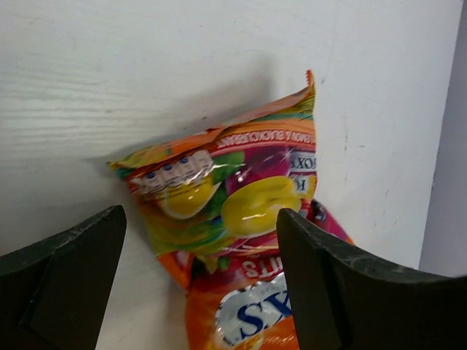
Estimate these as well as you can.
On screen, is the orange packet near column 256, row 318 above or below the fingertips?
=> Below.
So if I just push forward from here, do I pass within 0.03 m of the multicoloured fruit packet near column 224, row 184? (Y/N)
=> Y.
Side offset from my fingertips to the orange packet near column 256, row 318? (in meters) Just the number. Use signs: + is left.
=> -0.030
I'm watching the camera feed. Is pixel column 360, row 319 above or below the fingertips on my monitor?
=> Below.
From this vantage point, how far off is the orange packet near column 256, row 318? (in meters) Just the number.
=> 0.167
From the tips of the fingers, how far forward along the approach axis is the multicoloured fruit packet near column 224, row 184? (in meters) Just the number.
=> 0.013
